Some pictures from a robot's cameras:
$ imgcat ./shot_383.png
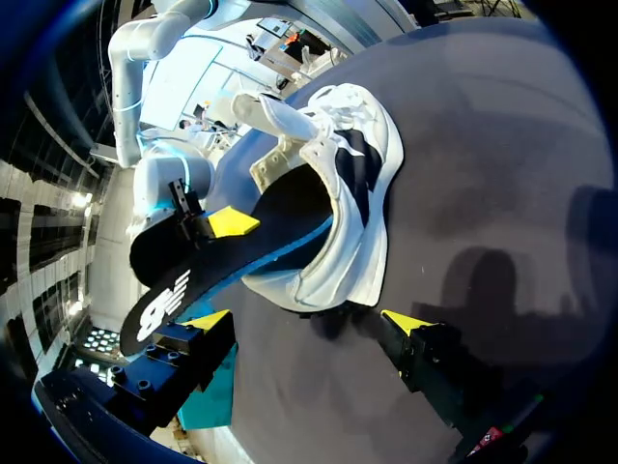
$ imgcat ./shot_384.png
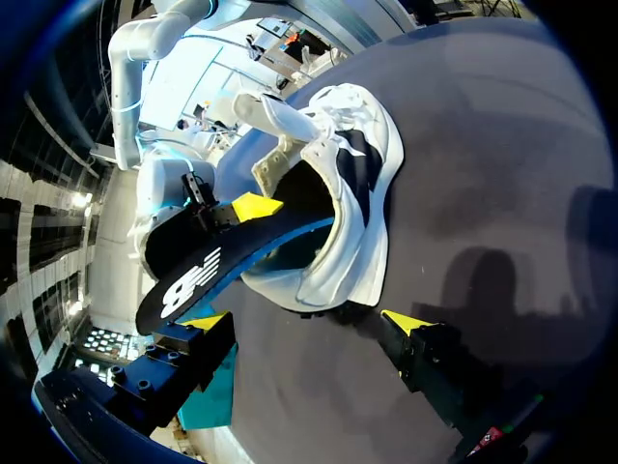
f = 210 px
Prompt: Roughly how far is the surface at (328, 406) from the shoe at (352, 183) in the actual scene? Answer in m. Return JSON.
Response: {"value_m": 0.253}

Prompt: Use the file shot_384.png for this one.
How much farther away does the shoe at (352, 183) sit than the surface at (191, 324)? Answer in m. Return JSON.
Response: {"value_m": 0.085}

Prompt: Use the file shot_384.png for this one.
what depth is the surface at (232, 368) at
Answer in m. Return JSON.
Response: {"value_m": 0.367}

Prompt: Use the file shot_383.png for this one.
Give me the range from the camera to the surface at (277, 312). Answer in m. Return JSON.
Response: {"value_m": 0.300}

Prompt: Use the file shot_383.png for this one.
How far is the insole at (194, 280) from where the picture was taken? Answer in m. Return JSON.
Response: {"value_m": 0.109}

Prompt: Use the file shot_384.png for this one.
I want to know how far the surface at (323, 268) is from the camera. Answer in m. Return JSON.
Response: {"value_m": 0.146}

